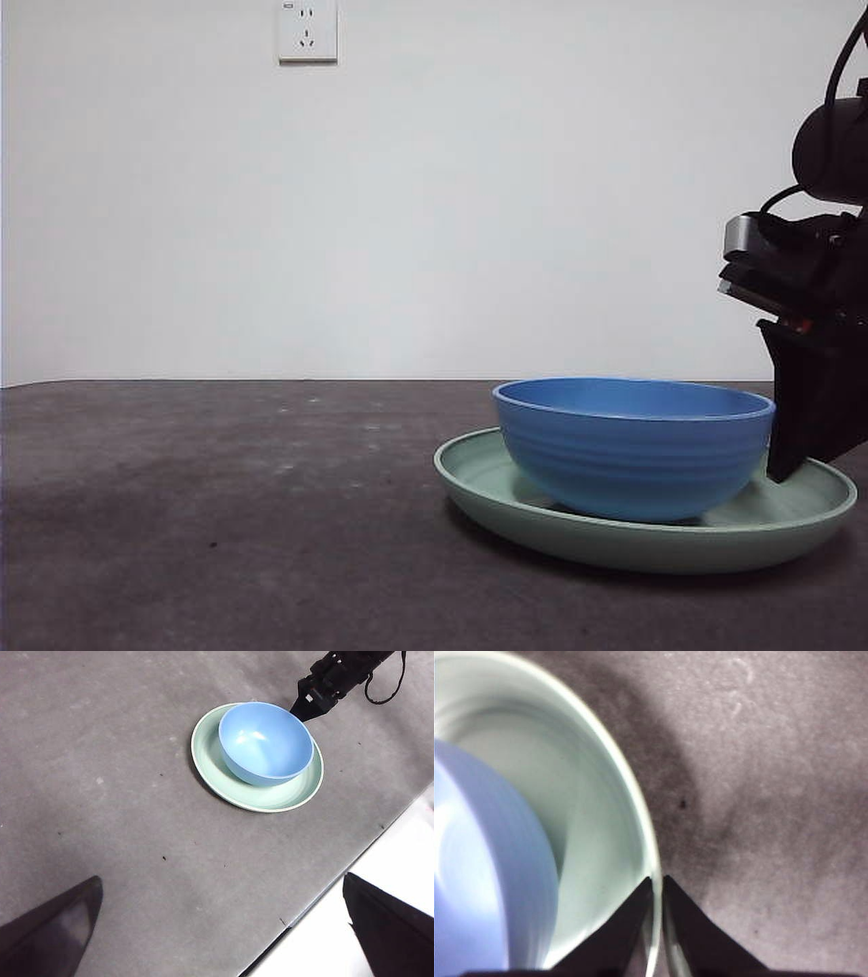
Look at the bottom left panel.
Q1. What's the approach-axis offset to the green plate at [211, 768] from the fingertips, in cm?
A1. About 35.0 cm.

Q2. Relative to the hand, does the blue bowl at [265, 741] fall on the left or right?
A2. Right, I think.

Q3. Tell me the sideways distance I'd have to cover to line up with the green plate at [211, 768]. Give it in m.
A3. Maybe 0.020 m to the left.

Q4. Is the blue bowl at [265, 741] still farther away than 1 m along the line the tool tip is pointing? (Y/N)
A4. N

